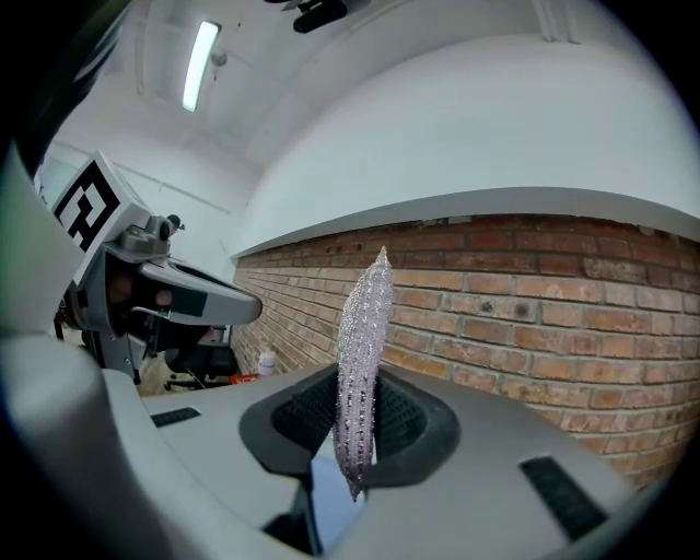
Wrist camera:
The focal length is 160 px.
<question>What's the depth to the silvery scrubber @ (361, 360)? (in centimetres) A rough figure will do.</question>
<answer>9 centimetres.</answer>
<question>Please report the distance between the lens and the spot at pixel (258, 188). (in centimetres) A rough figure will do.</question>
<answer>207 centimetres.</answer>
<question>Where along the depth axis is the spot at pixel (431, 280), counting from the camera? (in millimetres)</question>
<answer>450 millimetres.</answer>
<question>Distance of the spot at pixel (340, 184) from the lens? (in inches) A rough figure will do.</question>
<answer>24 inches.</answer>
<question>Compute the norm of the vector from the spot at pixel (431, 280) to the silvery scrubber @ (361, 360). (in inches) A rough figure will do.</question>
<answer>17 inches.</answer>
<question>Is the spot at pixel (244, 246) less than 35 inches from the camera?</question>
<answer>No.</answer>
